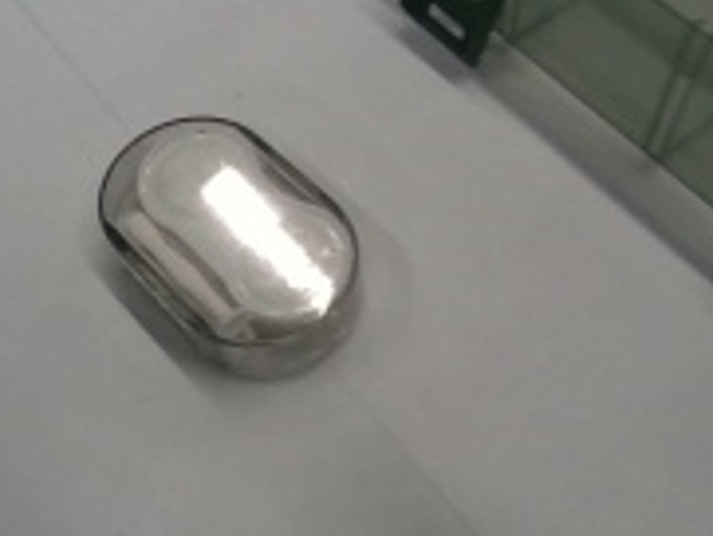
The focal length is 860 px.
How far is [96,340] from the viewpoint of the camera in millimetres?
189

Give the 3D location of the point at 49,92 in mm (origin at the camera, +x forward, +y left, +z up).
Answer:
(226, 81, 46)

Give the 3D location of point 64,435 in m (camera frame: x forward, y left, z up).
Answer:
(0.178, 0.063, -0.036)

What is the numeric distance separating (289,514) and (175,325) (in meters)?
0.051

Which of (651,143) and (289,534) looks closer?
(289,534)

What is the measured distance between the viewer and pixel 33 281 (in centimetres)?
19.8

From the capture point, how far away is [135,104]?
223mm

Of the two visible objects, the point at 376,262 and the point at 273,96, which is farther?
the point at 273,96

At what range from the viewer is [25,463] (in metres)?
0.176

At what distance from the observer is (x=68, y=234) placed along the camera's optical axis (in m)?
0.204

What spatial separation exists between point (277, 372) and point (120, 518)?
0.145 ft

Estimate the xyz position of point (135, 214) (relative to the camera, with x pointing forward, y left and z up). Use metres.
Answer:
(0.184, 0.048, 0.011)

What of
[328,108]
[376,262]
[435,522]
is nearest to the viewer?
[435,522]

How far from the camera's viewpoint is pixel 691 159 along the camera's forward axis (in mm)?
191

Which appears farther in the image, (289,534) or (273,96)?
(273,96)

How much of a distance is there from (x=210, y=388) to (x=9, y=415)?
45mm

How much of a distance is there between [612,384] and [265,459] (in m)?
0.073

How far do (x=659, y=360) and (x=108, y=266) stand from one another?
124 mm

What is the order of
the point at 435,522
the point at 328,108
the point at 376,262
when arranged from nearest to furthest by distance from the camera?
1. the point at 435,522
2. the point at 376,262
3. the point at 328,108

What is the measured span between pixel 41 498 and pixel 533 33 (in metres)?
0.153

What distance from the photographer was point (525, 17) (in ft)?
0.683

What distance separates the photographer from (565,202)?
0.655 feet

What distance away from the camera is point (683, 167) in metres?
0.195
